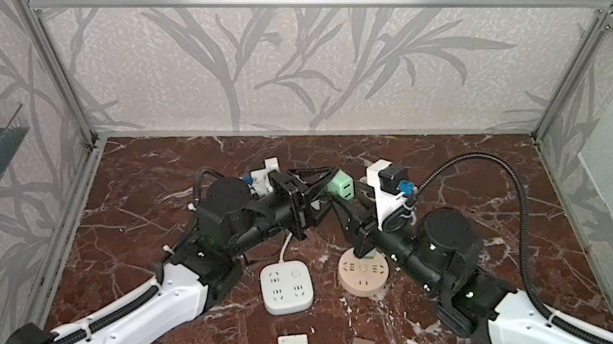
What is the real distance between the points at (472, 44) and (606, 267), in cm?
57.2
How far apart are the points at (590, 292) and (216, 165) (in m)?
0.865
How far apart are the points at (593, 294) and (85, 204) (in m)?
1.115
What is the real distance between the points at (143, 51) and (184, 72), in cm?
10.3
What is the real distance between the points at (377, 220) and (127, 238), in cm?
62.2
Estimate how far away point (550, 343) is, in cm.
51.3
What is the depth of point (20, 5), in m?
0.957
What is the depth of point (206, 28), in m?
1.053
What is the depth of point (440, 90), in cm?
119.4
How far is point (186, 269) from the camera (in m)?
0.597
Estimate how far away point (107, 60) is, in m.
1.102
